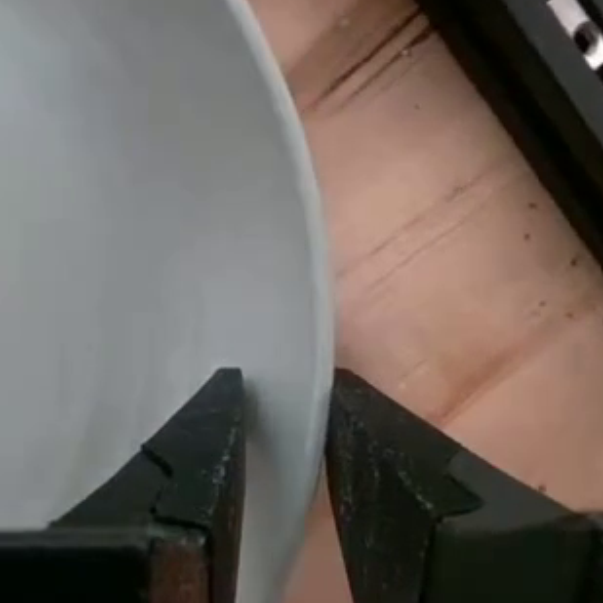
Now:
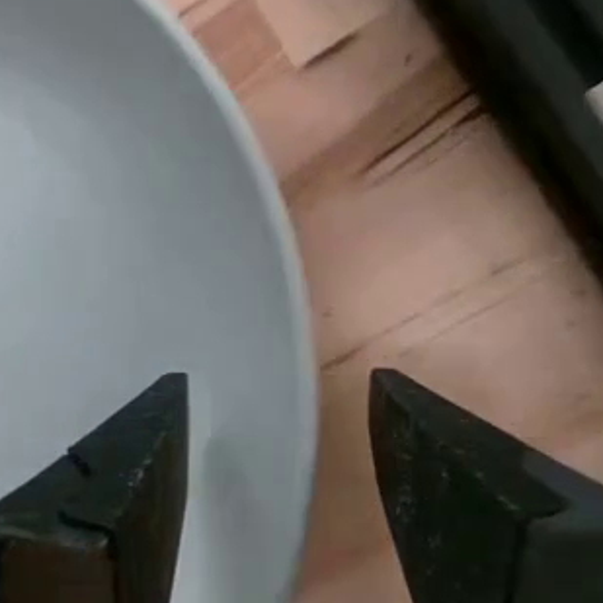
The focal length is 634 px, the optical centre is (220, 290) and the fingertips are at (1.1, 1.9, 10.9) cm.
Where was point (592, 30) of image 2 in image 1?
out of view
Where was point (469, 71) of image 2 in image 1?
out of view
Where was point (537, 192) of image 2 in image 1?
[489, 110]
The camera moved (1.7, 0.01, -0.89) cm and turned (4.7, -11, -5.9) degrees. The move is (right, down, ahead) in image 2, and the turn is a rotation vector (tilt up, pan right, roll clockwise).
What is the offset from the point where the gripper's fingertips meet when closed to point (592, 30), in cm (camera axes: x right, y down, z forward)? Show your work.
In image 1: out of view, so can't triangulate
Estimated depth ≈ 10.6 cm
Right of the camera = (x - centre x) * depth / focal length = (592 - 220) * 10.6 / 634 = 6.2 cm
Down from the camera = (y - centre y) * depth / focal length = (30 - 290) * 10.6 / 634 = -4.3 cm
From the fingertips = (right, down, depth) - fingertips = (6.2, -4.3, 10.6) - (1.1, 1.9, 10.9) = (5.1, -6.2, -0.3) cm
Between the fingers? no
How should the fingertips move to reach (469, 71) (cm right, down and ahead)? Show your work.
In image 1: out of view, so can't triangulate
Estimated depth ≈ 12.4 cm
Right of the camera = (x - centre x) * depth / focal length = (469 - 220) * 12.4 / 634 = 4.9 cm
Down from the camera = (y - centre y) * depth / focal length = (71 - 290) * 12.4 / 634 = -4.3 cm
From the fingertips = (right, down, depth) - fingertips = (4.9, -4.3, 12.4) - (1.1, 1.9, 10.9) = (3.8, -6.2, 1.5) cm
Between the fingers? no
